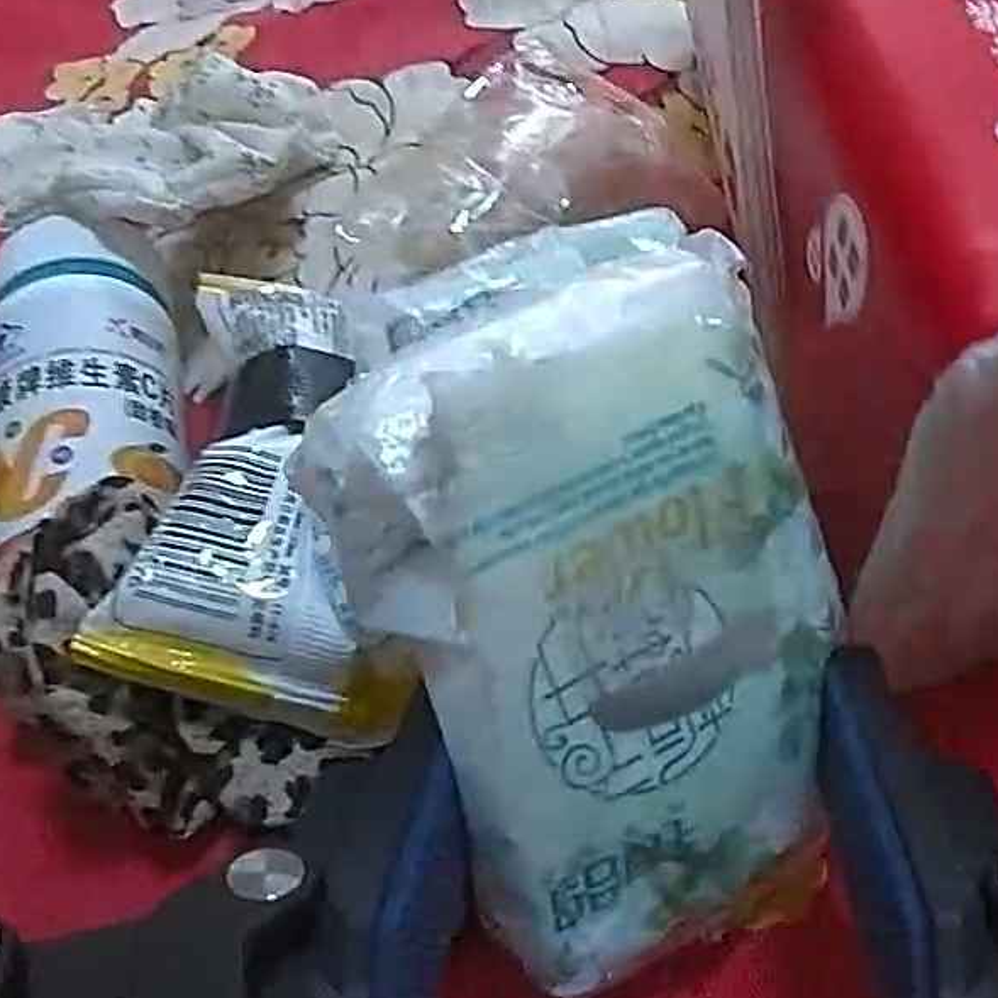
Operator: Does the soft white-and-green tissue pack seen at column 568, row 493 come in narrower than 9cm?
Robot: Yes
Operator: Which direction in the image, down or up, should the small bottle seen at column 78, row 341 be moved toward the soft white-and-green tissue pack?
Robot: Down
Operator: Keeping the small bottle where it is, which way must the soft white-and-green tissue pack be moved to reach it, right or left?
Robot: Left
